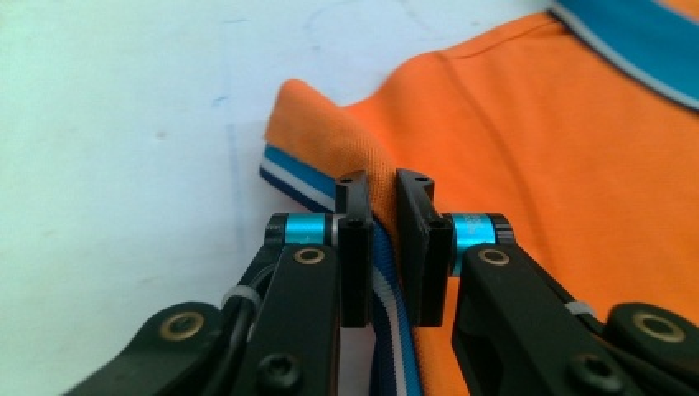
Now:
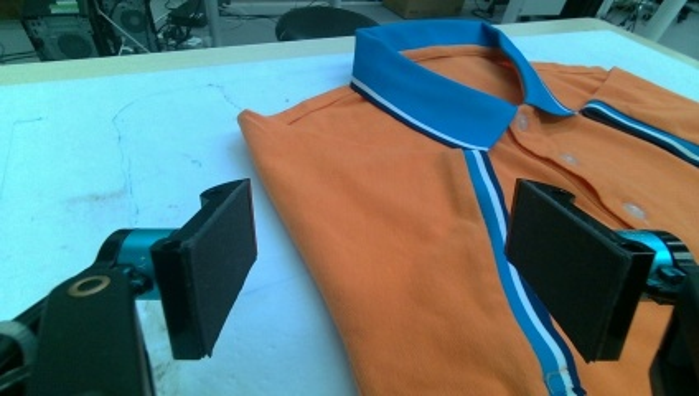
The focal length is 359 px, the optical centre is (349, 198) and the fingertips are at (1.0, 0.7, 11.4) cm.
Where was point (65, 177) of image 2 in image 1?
[274, 81]
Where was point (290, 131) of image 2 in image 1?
[482, 62]
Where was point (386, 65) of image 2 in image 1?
out of view
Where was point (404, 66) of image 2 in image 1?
out of view
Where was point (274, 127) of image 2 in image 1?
[464, 57]
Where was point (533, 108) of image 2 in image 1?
out of view
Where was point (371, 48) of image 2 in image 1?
out of view
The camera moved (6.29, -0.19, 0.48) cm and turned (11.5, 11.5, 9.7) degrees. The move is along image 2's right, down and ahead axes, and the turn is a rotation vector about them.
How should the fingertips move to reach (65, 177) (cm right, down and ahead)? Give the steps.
In image 1: (274, 81)
Lens distortion: small
With the camera's turn undone = (274, 81) rotated by (-11.5, -11.5, -9.7) degrees = (186, 172)
Disparity in x = 186 - 65 = 121 px
Pixels from centre = 186 - 349 = -163 px
Depth = (focal length * move right - pixels from centre * move ahead) / disparity = (359 * 6.29 - (-163) * 0.48) / 121 = (2258.11 - (-78.24)) / 121 = 2336.35 / 121 = 19.3 cm
Right of the camera ~ -15.5 cm
Down from the camera ~ -1.1 cm
From the fingertips = (right, down, depth) - fingertips = (-15.5, -1.1, 19.3) - (1.0, 0.7, 11.4) = (-16.5, -1.8, 7.9) cm
Would closing now pinch that exact spot? no
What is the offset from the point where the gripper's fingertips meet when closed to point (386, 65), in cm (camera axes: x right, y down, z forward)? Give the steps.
In image 1: out of view, so can't triangulate
Estimated depth ~ 26.6 cm
Right of the camera = (x - centre x) * depth / focal length = (386 - 349) * 26.6 / 359 = 2.7 cm
Down from the camera = (y - centre y) * depth / focal length = (65 - 198) * 26.6 / 359 = -9.9 cm
From the fingertips = (right, down, depth) - fingertips = (2.7, -9.9, 26.6) - (1.0, 0.7, 11.4) = (1.7, -10.6, 15.2) cm
Would closing now pinch that exact spot? no
